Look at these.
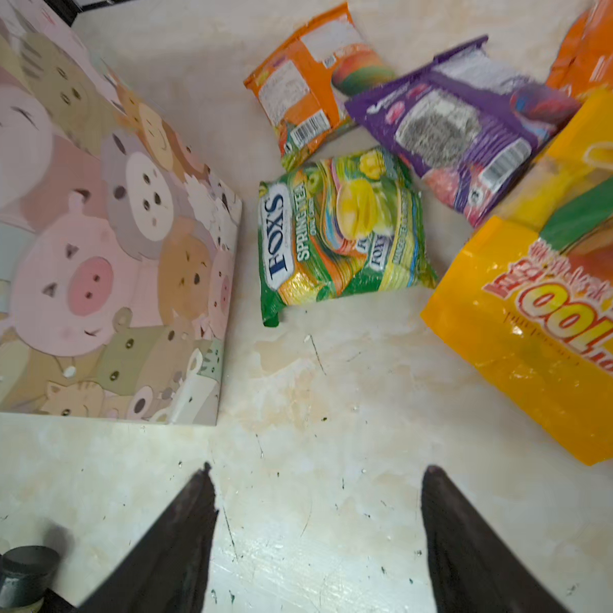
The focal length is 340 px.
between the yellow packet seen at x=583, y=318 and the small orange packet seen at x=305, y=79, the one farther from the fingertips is the small orange packet.
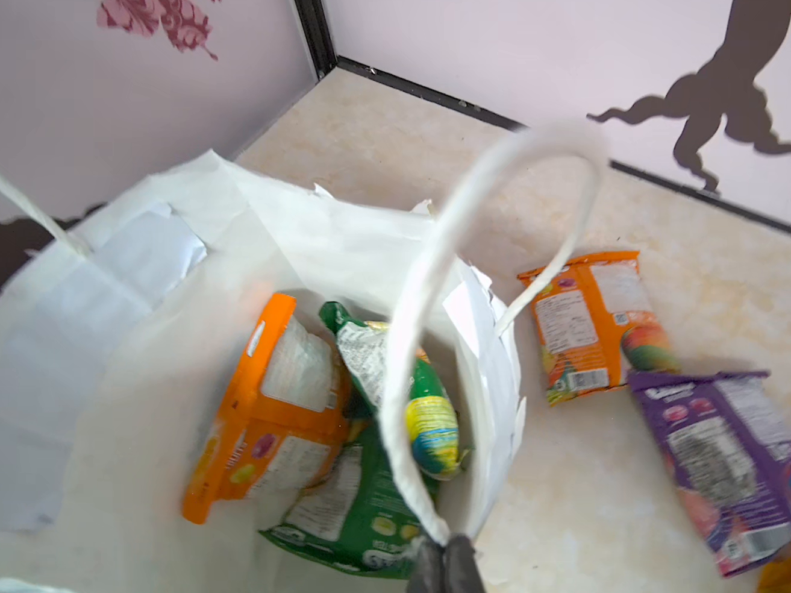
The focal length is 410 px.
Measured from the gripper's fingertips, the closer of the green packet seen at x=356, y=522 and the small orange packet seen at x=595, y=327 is the green packet.
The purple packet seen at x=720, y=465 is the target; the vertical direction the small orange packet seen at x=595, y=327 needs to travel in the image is down.
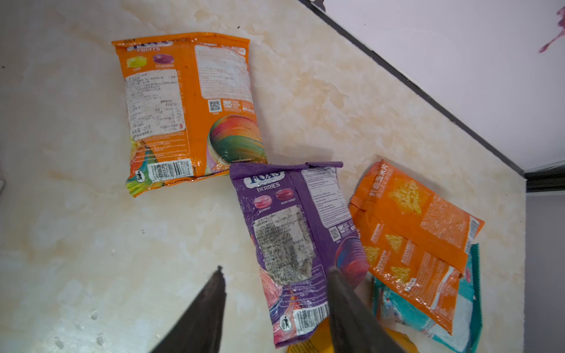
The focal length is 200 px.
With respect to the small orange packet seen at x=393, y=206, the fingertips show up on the left side of the frame.
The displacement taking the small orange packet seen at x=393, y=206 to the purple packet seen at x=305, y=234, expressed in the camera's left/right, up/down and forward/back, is 11.8 cm left, 1.3 cm down and 6.1 cm back.
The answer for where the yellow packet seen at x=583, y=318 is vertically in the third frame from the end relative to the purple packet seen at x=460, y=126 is down.
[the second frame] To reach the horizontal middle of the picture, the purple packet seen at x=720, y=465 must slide left.
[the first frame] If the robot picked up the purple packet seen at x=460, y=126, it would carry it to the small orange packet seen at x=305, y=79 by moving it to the left in the frame.
